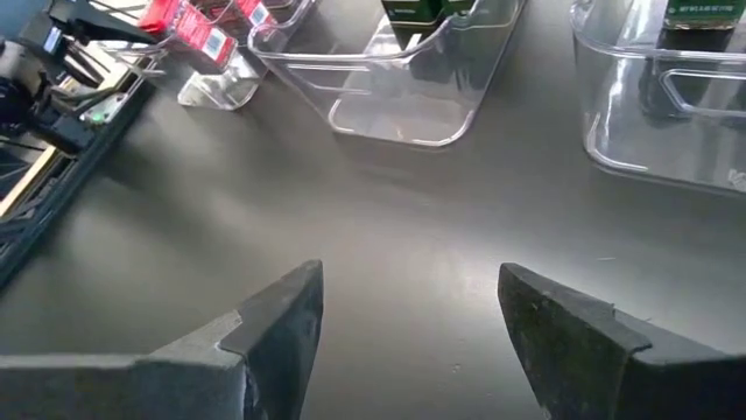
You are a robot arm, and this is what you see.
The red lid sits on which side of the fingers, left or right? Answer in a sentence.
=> I'd say left.
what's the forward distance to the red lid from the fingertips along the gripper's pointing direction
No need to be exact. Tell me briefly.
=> 34 centimeters along the approach axis.
